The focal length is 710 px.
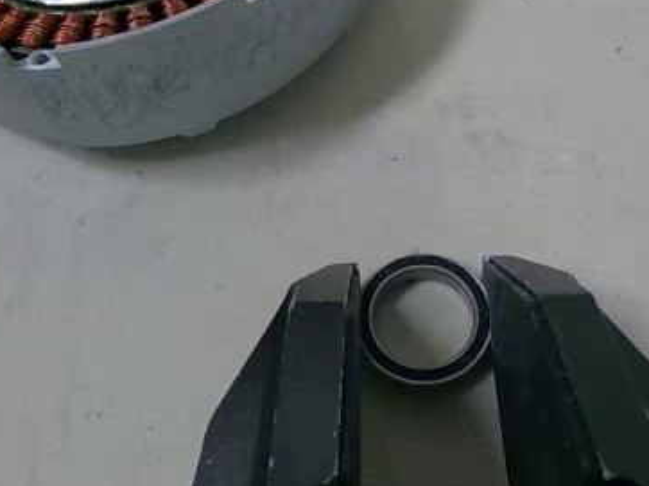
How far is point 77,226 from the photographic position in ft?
0.418

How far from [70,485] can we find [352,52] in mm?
89

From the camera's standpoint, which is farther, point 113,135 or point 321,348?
point 113,135

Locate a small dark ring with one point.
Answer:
[425,320]

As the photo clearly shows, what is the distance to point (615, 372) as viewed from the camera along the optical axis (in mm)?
70

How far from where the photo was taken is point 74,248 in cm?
12.5

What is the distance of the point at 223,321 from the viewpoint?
0.373 ft

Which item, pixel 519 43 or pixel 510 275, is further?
pixel 519 43

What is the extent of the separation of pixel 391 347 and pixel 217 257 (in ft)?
0.114

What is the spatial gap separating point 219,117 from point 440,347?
55mm

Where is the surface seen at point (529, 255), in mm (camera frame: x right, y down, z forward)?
(32, 2, 110)

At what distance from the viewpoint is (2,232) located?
0.423 feet

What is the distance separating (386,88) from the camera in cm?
13.1

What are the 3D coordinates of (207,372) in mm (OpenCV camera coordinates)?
(-18, 20, 110)

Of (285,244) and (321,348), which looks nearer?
(321,348)

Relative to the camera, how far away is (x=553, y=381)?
7.1 cm

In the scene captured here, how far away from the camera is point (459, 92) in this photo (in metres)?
0.128

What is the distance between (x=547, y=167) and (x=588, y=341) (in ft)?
0.169
